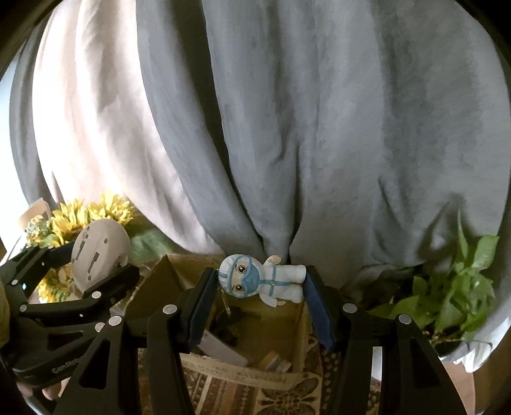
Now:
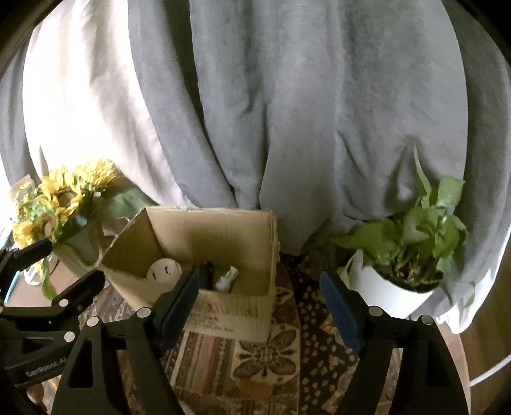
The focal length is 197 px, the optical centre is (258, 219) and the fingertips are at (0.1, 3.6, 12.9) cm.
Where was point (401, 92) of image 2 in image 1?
[450, 144]
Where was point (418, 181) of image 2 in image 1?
[457, 245]
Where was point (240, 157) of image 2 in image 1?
[270, 209]
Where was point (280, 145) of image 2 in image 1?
[315, 201]
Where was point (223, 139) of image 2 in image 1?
[252, 190]
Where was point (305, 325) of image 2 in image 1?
[327, 373]
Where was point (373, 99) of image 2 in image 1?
[418, 147]
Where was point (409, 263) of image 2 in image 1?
[435, 322]
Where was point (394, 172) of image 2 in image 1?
[431, 224]
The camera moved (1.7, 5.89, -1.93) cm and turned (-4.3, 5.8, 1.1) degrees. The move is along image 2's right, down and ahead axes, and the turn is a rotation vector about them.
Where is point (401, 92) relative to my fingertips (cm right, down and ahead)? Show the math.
Match in image 1: (450, 144)
Lens distortion: too large to triangulate
Depth ≈ 15.4 cm
Right of the camera ≈ 17.5 cm
Down from the camera ≈ -15.5 cm
From the fingertips = (right, down, depth) − fingertips = (17.5, -15.5, 15.4) − (0.1, 3.6, 12.9) = (17.4, -19.1, 2.5) cm
Between the fingers? no
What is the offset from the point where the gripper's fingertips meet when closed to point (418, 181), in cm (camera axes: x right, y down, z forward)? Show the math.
Match in image 1: (457, 245)
Lens distortion: too large to triangulate
Depth ≈ 17.4 cm
Right of the camera ≈ 19.1 cm
Down from the camera ≈ -4.5 cm
From the fingertips = (right, down, depth) − fingertips = (19.1, -4.5, 17.4) − (0.1, 3.6, 12.9) = (19.0, -8.1, 4.5) cm
Between the fingers? no
